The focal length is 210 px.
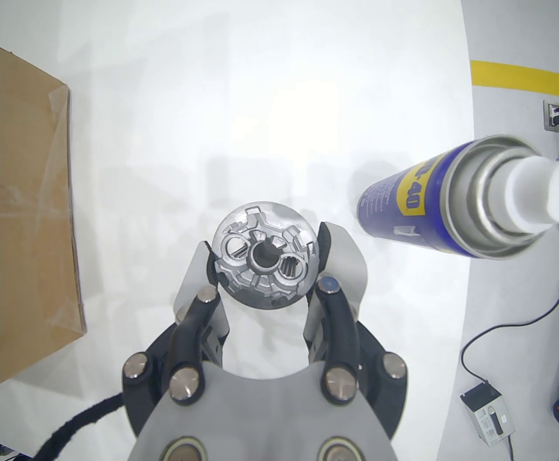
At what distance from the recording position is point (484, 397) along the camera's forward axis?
67.7 cm

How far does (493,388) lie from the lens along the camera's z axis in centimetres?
68.3

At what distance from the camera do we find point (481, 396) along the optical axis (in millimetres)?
684

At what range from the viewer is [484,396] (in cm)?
67.7

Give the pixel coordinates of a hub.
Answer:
[264, 256]

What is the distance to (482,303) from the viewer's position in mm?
691

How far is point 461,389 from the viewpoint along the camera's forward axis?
0.706 metres

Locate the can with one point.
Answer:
[437, 192]
